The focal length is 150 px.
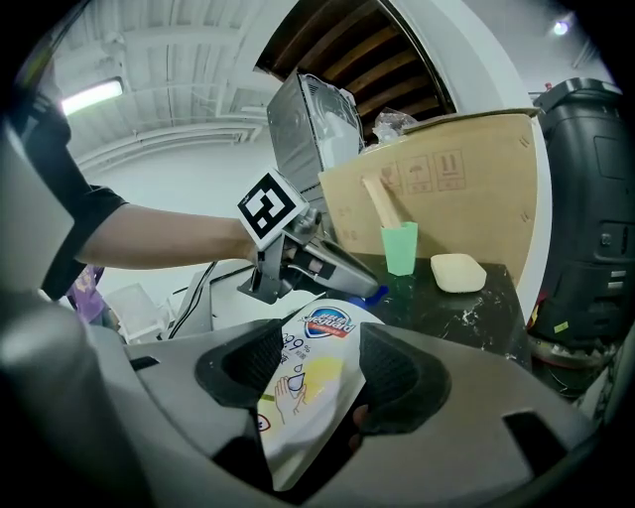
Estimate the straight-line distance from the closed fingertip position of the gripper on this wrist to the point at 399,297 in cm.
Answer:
16.5

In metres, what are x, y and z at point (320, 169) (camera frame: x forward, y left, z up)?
(0.779, -0.009, 0.442)

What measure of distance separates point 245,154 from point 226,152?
1.017 ft

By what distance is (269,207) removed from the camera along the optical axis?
0.458ft

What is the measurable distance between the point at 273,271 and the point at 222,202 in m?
2.38

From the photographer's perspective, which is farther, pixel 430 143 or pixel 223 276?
pixel 223 276

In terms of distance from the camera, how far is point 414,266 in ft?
0.85

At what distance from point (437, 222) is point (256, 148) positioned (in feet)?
9.50

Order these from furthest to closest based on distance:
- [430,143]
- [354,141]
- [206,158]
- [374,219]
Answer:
[206,158], [354,141], [374,219], [430,143]

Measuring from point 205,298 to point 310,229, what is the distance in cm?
37.7

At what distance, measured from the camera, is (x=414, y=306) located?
0.584 feet

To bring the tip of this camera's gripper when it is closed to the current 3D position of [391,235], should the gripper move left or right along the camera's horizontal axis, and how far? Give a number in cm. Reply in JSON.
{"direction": "right", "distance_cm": 13.6}

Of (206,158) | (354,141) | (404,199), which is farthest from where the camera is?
(206,158)

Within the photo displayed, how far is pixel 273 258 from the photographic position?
148 mm

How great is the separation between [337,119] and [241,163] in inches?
78.01

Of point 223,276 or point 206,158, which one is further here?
point 206,158

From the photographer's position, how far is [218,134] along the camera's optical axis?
5.467 ft

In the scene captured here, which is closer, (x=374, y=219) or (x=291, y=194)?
(x=291, y=194)

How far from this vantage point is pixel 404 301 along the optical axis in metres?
0.20

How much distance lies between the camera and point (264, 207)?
0.462 feet

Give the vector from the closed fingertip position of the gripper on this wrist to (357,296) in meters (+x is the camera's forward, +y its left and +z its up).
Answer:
(0.065, -0.053, -0.004)

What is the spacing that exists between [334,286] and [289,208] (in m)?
0.10

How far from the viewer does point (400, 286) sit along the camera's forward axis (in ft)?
0.76

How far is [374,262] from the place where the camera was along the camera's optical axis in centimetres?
36.0

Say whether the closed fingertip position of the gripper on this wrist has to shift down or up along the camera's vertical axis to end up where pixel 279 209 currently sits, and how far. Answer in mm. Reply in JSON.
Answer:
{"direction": "up", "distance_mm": 90}

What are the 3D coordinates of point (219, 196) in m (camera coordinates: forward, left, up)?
(1.925, 1.471, 0.765)

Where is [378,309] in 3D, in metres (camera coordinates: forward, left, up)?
(0.196, -0.084, -0.085)
